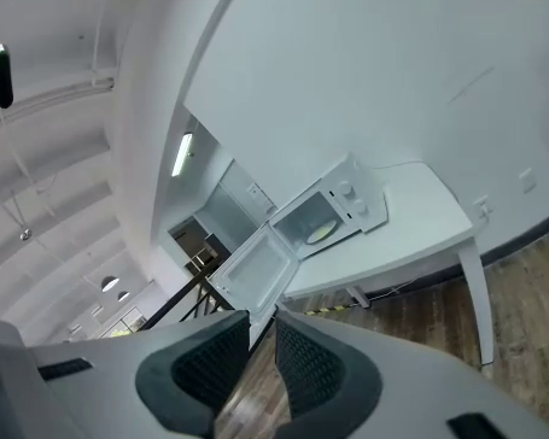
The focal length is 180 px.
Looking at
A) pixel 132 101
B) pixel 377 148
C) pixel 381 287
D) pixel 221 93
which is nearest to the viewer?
pixel 377 148

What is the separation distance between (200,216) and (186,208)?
538 mm

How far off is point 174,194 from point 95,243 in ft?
8.721

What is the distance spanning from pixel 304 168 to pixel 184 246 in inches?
182.59

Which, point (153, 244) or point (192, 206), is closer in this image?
point (153, 244)

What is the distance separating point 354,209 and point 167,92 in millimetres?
1717

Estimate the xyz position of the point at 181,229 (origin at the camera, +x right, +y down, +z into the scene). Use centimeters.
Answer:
(-270.7, 29.1, 495.7)

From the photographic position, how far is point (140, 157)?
1980 millimetres

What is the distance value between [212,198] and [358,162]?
189.26 inches

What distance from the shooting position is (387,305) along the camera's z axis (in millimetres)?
1198

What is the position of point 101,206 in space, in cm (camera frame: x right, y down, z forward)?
(-429.8, -35.3, 349.4)

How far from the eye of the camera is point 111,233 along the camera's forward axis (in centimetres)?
414.3

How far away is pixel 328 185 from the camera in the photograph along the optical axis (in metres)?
0.637

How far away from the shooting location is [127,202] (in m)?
3.123

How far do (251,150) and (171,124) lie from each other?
0.900m

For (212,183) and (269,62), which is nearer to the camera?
(269,62)

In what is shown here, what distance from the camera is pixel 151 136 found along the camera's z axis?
1659 millimetres

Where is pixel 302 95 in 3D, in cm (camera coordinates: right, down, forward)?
(15.9, -68.1, 90.3)

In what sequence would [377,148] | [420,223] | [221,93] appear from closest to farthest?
[420,223]
[377,148]
[221,93]

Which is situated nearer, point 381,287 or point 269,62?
point 269,62

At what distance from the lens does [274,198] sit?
4.449 ft

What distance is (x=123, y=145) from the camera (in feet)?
6.850

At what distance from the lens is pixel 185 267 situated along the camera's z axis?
3.499 metres
